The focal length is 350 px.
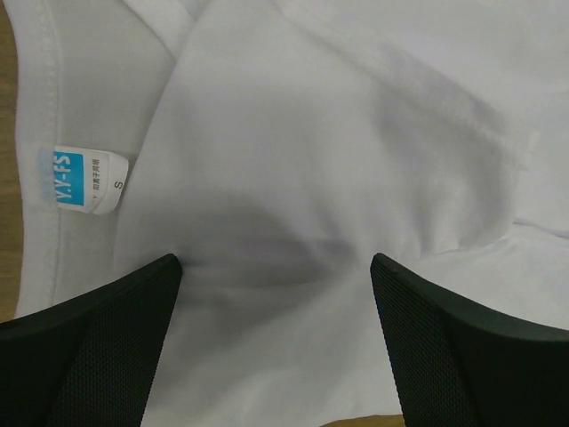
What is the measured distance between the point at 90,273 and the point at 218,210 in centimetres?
6.0

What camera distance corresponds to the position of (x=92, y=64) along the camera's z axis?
0.425 ft

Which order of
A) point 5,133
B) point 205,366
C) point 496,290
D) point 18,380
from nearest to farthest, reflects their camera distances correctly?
point 18,380
point 5,133
point 205,366
point 496,290

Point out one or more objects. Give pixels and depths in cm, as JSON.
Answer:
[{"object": "blue neck label", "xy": [84, 181], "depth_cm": 13.6}, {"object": "white cloth", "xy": [293, 160], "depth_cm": 15.5}]

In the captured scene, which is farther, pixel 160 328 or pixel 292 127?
pixel 292 127

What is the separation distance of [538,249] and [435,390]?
161mm

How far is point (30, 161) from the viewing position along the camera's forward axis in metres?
0.132

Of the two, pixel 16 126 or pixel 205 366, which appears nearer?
pixel 16 126

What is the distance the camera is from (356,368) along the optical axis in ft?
0.616

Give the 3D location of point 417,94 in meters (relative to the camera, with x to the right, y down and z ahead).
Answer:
(0.061, -0.058, 0.163)

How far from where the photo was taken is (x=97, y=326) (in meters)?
0.088

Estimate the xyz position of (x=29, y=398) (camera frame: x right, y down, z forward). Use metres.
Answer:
(-0.049, 0.034, 0.066)

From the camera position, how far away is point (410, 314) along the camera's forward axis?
10.3 cm

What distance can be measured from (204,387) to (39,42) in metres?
0.159

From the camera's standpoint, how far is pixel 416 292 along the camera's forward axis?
0.323 feet

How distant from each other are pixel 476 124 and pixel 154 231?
0.534 feet

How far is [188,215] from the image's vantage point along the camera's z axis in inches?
5.78

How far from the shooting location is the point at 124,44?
13.1 cm
